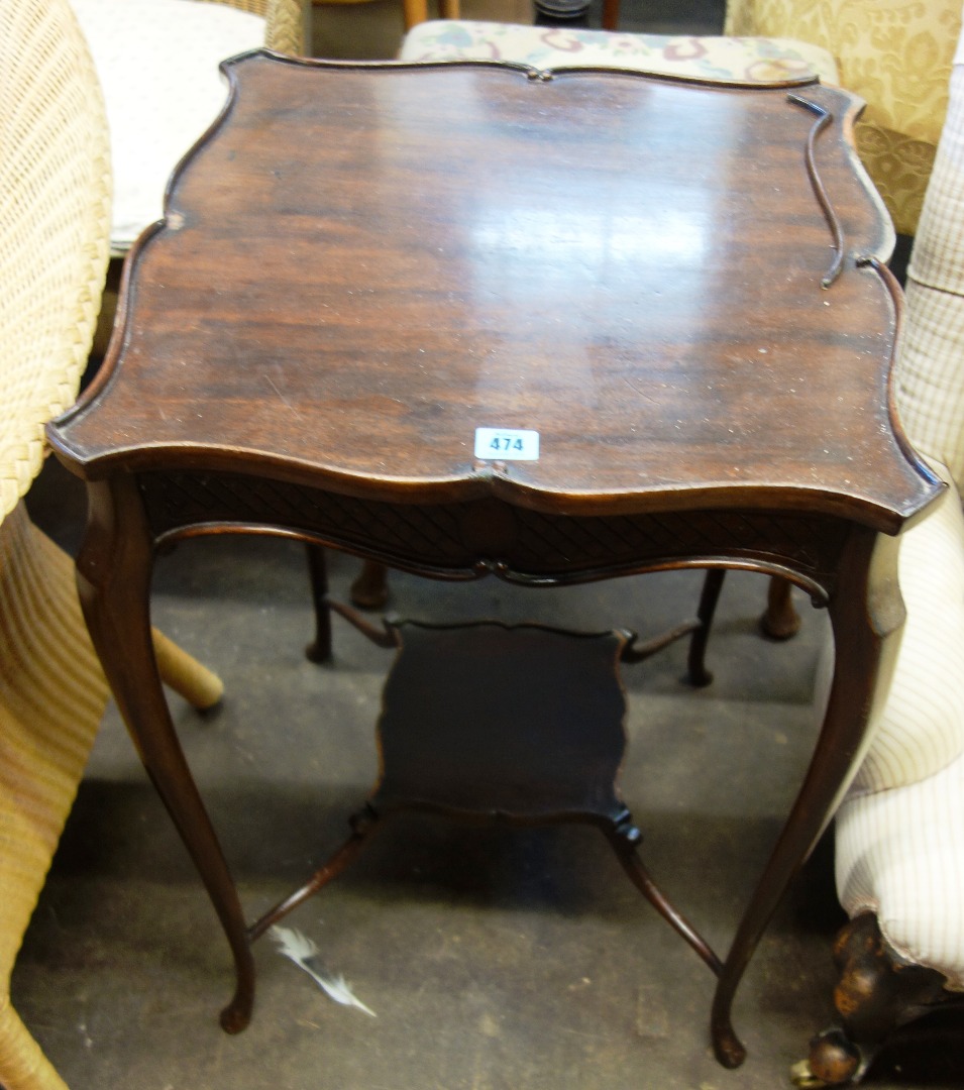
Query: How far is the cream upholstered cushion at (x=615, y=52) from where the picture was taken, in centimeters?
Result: Close to 150.4 cm.
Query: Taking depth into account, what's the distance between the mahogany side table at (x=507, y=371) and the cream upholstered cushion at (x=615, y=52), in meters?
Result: That's roughly 0.718 m.
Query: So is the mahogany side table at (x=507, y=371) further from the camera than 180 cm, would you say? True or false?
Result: False.
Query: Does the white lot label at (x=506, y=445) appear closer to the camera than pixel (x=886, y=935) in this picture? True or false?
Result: True.
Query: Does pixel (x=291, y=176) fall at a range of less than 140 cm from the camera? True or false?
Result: True.
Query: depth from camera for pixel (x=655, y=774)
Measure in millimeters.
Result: Depth: 1389 mm.
